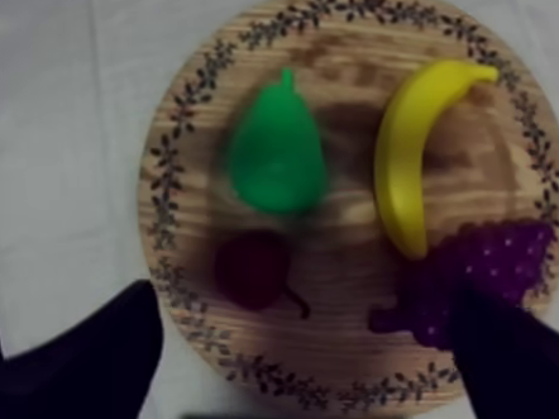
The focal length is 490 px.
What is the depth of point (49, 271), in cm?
30.8
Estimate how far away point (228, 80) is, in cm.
32.8
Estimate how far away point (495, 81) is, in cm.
33.8
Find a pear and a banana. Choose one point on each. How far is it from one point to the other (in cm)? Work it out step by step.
Pear: pixel (277, 152), depth ≈ 27.8 cm
Banana: pixel (412, 152), depth ≈ 29.9 cm
Offset in the image plane ≈ 8.0 cm
Depth offset = 29.9 - 27.8 = 2.1 cm
Total distance = sqrt(offset in the image plane^2 + depth offset^2) = sqrt(8.0^2 + 2.1^2) = 8.3 cm
